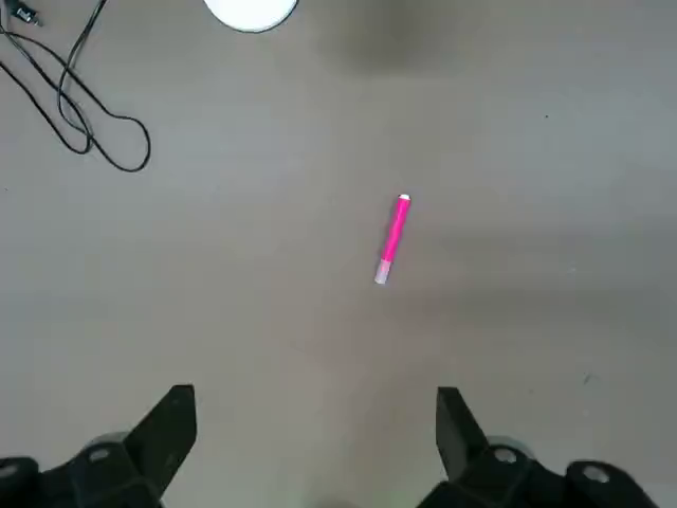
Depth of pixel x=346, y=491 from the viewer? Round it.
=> 67 cm
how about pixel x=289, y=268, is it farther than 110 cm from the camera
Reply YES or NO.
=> NO
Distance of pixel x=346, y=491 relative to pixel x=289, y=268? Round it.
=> 38 cm
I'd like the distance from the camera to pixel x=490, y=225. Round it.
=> 59 cm
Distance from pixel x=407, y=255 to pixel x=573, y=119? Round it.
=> 29 cm
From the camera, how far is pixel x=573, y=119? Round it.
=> 56 cm
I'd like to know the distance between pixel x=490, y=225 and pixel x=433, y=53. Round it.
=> 25 cm
